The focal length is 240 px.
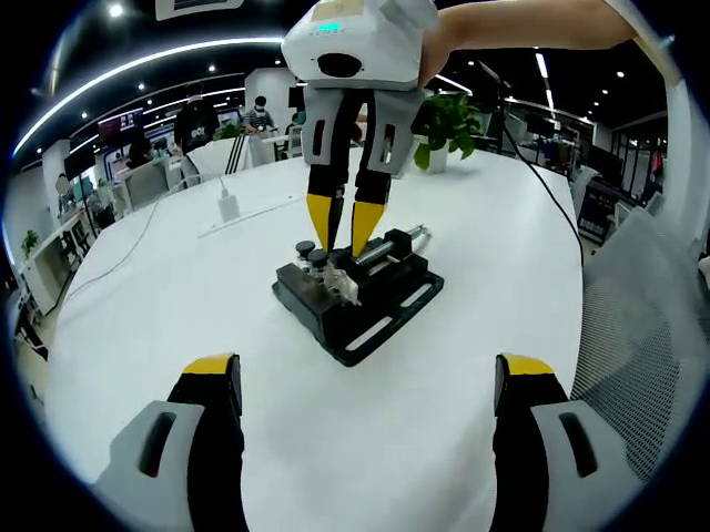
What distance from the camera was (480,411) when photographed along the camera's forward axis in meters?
0.13

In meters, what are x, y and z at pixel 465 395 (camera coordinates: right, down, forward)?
(0.079, 0.105, 0.148)

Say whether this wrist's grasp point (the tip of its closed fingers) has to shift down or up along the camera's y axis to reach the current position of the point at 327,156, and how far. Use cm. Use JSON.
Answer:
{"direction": "up", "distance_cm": 13.1}

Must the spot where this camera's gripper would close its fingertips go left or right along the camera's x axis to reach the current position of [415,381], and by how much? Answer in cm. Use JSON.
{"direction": "right", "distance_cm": 3.7}

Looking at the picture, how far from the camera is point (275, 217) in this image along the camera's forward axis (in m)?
0.44

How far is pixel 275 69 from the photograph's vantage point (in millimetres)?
4386

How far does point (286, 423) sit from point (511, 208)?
608 millimetres

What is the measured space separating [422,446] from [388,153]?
20.1 cm

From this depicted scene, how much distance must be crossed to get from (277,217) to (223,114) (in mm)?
6272

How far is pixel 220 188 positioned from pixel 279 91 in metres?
6.08

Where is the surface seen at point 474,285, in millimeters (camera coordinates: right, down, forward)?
(133, 31, 259)

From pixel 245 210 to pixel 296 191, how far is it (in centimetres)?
15.1

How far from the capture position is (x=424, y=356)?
183 mm

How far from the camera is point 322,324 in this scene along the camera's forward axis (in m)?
0.18

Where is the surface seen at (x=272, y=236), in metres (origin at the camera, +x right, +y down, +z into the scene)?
(-0.151, -0.038, 0.371)

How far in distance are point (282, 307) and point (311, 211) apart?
117 mm

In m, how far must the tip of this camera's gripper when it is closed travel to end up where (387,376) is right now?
0.07

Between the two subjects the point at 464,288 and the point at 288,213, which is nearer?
the point at 464,288

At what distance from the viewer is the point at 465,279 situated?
269 millimetres

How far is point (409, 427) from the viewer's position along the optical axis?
13.1 cm

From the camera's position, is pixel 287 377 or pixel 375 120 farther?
pixel 287 377

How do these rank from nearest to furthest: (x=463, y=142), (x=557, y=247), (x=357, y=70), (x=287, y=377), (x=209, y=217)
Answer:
(x=357, y=70)
(x=287, y=377)
(x=557, y=247)
(x=209, y=217)
(x=463, y=142)

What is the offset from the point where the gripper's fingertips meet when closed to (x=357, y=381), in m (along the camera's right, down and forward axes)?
(-0.008, 0.036, 0.049)

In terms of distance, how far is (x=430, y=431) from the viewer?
126mm

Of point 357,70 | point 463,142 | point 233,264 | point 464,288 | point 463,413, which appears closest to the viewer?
point 357,70

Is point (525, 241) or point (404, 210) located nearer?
point (525, 241)

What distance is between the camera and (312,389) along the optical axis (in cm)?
15.8
